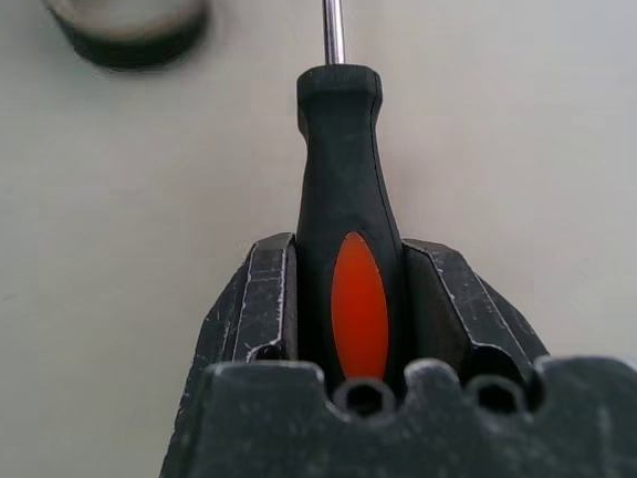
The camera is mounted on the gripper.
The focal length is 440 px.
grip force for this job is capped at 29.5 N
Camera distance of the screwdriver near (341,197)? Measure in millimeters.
89 millimeters
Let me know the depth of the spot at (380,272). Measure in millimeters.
84 millimeters
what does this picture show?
it shows a black-handled screwdriver with an orange-red patch held in a gripper over a pale surface.
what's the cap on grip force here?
it's capped at 29.5 N.
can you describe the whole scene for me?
a dark gripper is holding what looks like a screwdriver by its black handle, which has an orange-red oval on it, with the metal shaft pointing away. behind it is a plain pale surface. a blurry round thing with a dark side is partly visible in the top left corner.
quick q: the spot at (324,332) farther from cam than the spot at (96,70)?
No
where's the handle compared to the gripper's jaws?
the handle is in between the gripper's two dark jaws.
